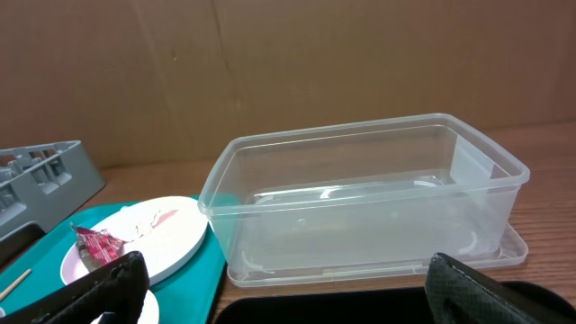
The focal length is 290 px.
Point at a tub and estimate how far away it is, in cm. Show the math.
Position in the image: (360, 198)
Opposite edges: (205, 214), (521, 185)
Apparent span = sqrt((521 - 205)**2 + (214 - 185)**2) = 317 px
Actual span ~ 28.3 cm
Distance from the camera = focal length * actual span / apparent span = 290 * 28.3 / 317 = 25.9 cm
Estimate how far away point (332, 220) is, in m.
0.277
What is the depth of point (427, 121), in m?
0.406
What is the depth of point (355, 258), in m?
0.308
